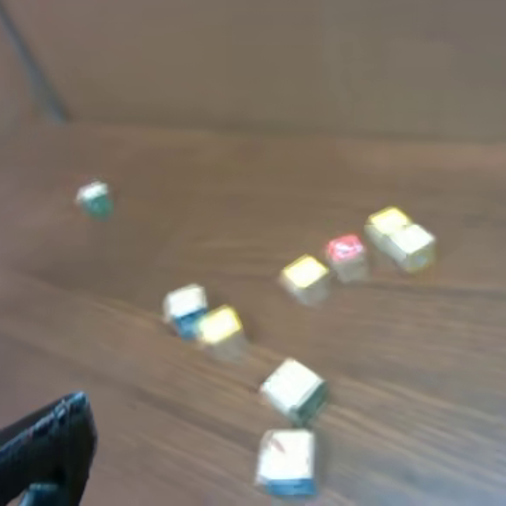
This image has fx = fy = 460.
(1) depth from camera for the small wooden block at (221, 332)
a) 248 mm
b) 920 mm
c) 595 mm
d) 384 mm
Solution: d)
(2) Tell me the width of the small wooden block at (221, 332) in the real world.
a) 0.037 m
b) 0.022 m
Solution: a)
